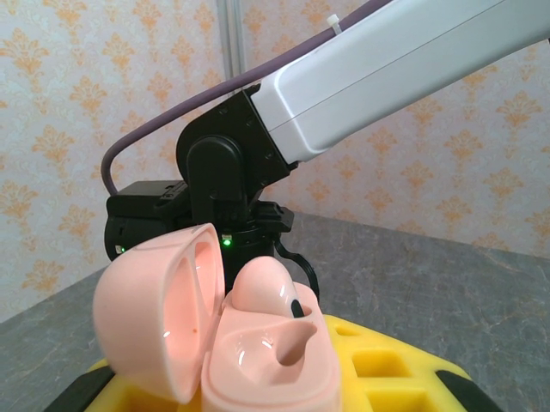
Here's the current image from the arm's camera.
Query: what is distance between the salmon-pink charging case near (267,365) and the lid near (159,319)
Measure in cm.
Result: 2 cm
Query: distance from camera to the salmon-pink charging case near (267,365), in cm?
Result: 6 cm
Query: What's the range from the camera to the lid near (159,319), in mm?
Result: 50 mm
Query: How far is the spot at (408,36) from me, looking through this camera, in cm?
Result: 17 cm
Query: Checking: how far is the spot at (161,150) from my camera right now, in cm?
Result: 66 cm
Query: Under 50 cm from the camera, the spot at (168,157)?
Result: No
